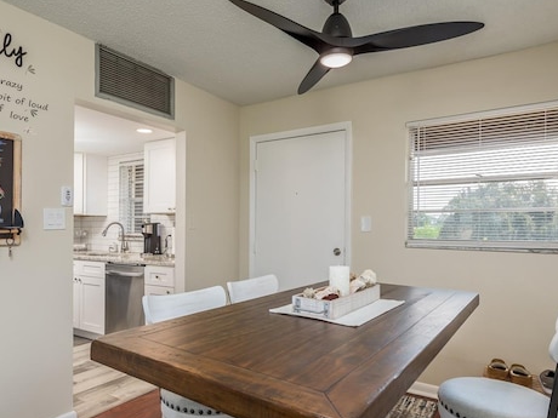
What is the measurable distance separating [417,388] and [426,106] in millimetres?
2171

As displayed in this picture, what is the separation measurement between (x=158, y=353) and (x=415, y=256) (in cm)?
237

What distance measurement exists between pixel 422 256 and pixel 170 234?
305cm

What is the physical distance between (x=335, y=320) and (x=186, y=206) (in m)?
2.15

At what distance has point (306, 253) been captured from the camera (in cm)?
348

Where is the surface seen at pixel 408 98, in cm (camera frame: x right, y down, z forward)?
(102, -87, 305)

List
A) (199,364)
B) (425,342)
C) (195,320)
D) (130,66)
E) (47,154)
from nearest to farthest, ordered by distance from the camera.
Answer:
(199,364)
(425,342)
(195,320)
(47,154)
(130,66)

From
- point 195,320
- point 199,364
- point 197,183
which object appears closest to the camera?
point 199,364

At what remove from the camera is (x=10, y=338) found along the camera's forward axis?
6.74 ft

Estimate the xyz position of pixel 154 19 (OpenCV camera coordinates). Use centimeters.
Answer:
(-74, -112, 228)

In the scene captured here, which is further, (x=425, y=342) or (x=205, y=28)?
(x=205, y=28)

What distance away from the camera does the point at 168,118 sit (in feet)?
10.1

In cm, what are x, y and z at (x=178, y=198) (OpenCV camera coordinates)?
(-87, -9, 327)

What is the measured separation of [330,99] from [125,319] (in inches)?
117

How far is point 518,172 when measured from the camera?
105 inches

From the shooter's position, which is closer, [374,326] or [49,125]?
[374,326]

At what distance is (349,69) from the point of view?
3012 mm

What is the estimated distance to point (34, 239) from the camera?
7.18ft

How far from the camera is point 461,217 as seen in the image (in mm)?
2853

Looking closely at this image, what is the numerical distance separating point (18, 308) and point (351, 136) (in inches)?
106

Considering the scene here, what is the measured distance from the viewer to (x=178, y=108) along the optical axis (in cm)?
320

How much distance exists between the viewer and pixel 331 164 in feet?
11.1

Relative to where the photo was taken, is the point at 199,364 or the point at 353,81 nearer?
the point at 199,364
